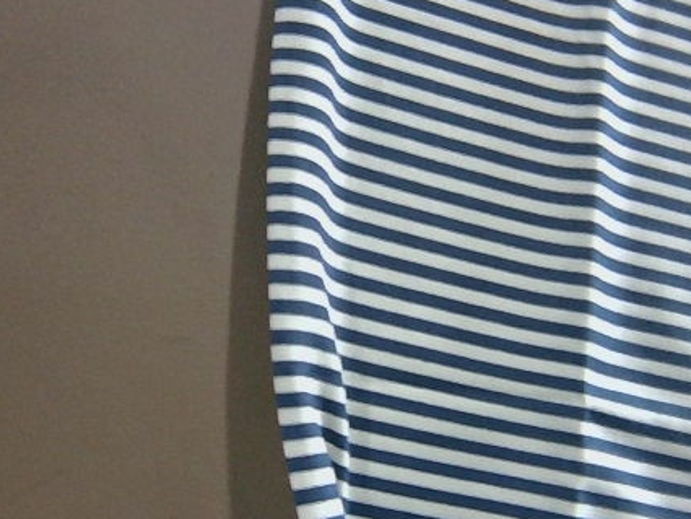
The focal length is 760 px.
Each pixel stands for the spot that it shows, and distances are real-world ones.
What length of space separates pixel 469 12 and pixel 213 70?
0.07 metres

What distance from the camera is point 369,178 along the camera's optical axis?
0.607ft

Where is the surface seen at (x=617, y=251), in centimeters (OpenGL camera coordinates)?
(6.9, 0.2, -19.6)

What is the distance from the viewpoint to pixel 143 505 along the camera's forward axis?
162 mm

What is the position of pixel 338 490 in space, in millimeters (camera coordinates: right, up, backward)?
(-1, -51, -166)

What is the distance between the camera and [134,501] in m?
0.16

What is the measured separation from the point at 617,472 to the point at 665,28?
119 millimetres

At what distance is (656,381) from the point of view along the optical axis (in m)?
0.19

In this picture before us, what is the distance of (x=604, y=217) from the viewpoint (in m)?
0.20

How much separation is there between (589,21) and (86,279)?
0.14m

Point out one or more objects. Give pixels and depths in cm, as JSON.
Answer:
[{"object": "polo shirt", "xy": [517, 301], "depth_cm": 18.8}]

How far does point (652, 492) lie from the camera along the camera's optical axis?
0.618 ft

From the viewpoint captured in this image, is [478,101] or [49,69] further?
[478,101]

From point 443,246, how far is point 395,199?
0.02 metres

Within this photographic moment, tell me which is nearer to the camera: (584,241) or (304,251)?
(304,251)

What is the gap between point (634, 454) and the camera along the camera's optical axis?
0.19 m

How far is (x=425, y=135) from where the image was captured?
0.19 metres
